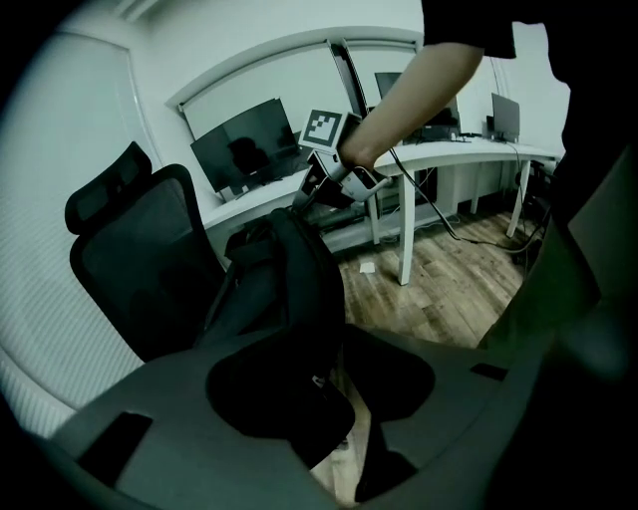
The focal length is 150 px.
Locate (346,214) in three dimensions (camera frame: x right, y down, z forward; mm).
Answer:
(332, -461, 1791)

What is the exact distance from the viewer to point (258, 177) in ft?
3.20

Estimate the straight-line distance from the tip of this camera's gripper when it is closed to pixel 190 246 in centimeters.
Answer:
47.7

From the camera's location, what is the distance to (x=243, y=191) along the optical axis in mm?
1038

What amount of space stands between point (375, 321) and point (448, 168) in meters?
1.58

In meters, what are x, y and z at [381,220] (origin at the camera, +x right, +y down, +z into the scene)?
(0.653, -0.335, 1.503)

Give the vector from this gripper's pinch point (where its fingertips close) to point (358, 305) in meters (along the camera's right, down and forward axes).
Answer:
(0.258, 0.306, 0.864)

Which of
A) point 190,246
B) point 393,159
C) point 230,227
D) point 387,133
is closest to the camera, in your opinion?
point 387,133

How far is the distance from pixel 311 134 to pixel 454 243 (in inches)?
55.83

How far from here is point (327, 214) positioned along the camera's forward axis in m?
1.90

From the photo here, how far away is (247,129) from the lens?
69.4 centimetres

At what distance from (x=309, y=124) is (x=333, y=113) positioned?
4.1cm

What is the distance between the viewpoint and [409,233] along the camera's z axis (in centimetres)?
73.5

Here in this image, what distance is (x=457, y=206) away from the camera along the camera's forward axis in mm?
1242

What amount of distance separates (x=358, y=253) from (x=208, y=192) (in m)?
1.45

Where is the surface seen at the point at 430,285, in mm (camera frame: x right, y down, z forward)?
(740, 221, 863)

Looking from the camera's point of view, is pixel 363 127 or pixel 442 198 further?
pixel 442 198

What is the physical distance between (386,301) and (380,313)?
3.77 inches

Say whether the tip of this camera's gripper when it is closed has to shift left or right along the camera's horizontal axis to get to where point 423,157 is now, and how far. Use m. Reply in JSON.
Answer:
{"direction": "right", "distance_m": 0.391}

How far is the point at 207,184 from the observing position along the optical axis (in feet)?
3.54

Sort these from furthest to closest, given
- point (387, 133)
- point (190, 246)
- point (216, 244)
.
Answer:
point (216, 244)
point (190, 246)
point (387, 133)

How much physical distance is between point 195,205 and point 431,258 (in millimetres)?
1410

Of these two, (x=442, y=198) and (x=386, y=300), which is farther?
(x=442, y=198)

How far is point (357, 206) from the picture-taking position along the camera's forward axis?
1769 mm

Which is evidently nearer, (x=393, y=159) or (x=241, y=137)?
(x=393, y=159)

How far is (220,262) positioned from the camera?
110.2cm

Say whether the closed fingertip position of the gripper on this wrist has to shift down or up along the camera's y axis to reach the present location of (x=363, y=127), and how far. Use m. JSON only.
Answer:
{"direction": "up", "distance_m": 0.226}
